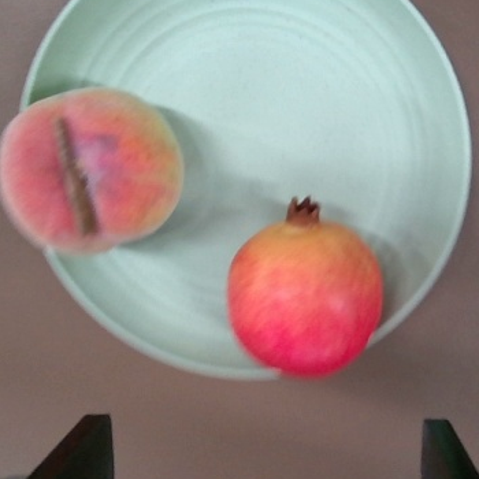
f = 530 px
Q: I'd like to know the width of the peach at pixel <88, 170>. Give it in centimetres. Return JSON.
A: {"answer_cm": 7.8}
Q: Which has the larger depth value, the crown at pixel <303, 214> or the peach at pixel <88, 170>? Return JSON.
A: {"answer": "crown"}
Q: The pale mint green plate at pixel <277, 58> — depth? Give it in centimetres. Return JSON.
A: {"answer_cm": 27.6}
